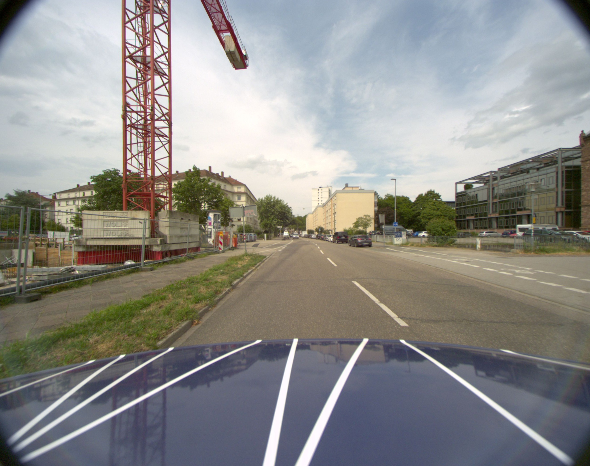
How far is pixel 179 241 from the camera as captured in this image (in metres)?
13.6

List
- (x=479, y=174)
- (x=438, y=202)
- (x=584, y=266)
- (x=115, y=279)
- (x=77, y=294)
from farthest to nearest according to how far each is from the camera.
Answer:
(x=438, y=202)
(x=479, y=174)
(x=584, y=266)
(x=115, y=279)
(x=77, y=294)

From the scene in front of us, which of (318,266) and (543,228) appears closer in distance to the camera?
(318,266)

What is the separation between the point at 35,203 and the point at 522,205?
153 metres

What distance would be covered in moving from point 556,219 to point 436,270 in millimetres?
53782

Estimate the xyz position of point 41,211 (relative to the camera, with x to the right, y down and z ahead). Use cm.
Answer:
(-8681, -816, 7075)

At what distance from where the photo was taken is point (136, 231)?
38.8 feet

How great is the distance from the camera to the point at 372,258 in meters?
12.5

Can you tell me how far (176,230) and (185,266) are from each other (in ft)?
15.0

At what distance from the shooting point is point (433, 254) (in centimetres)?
1502

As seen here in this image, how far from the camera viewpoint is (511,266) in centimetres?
931

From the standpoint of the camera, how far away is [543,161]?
4556cm

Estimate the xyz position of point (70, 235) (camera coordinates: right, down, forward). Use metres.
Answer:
(-34.33, 0.08, 31.52)

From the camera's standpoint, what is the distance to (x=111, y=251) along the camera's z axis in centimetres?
1296

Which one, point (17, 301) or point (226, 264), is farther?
point (226, 264)

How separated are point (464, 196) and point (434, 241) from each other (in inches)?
2132

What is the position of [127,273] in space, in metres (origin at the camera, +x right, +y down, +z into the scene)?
(-5.90, 1.34, 7.24)

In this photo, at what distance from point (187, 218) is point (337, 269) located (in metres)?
11.4

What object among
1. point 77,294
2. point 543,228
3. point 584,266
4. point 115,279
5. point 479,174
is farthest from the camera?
point 479,174

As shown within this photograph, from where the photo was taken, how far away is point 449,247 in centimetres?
2066

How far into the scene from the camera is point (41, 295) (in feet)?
16.3

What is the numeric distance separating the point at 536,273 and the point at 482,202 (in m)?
63.1
